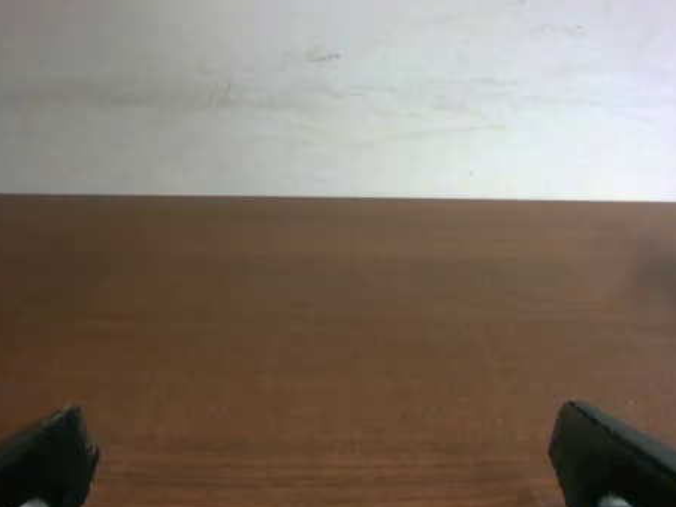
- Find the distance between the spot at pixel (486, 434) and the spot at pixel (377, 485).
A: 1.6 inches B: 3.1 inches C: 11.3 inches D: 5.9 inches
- B
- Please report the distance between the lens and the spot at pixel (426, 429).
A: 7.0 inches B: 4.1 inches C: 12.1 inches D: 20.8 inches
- C
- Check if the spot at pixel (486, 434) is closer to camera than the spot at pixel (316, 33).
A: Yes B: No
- A
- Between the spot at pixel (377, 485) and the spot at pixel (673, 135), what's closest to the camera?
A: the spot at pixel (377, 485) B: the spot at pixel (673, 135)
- A
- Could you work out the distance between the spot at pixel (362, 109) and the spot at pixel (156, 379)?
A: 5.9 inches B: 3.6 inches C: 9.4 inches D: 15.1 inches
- D
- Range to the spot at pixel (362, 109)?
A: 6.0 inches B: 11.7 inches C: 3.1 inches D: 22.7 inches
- D
